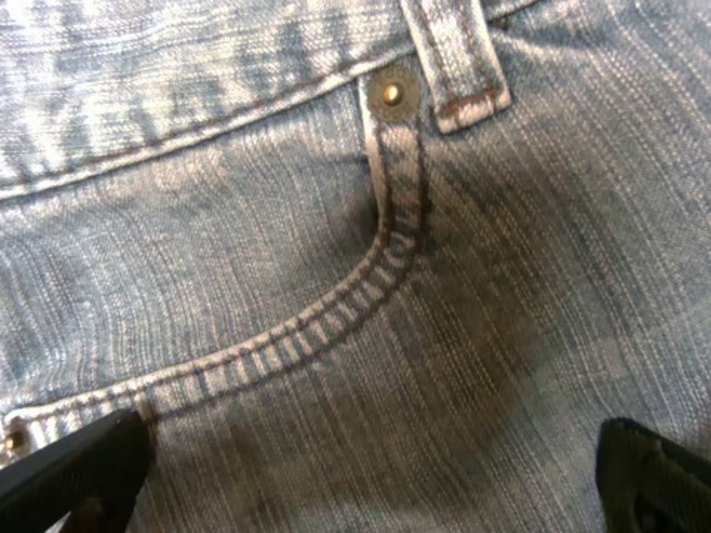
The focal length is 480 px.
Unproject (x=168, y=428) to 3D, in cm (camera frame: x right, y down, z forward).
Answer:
(-4.2, 3.7, 11.1)

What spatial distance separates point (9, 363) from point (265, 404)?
6.7 cm

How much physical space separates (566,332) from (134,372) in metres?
0.099

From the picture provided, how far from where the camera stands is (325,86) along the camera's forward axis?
11.2 cm

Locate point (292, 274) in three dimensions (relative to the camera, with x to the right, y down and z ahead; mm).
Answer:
(-14, 2, 111)

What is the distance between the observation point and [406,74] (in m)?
0.109

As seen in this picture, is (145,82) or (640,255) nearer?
(640,255)

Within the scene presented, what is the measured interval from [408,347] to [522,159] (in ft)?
0.159

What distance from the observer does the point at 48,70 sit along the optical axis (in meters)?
0.128

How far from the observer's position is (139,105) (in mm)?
118

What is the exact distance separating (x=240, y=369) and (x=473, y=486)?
5.8 centimetres

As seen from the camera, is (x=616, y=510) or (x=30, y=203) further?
(x=30, y=203)

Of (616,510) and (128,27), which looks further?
(128,27)

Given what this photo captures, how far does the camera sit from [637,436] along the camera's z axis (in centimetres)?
8.2

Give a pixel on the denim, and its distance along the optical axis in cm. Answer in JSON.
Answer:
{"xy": [393, 282], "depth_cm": 10.8}

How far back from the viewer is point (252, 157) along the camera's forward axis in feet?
0.370

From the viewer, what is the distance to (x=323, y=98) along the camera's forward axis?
0.367 feet

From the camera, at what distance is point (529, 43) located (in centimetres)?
10.6
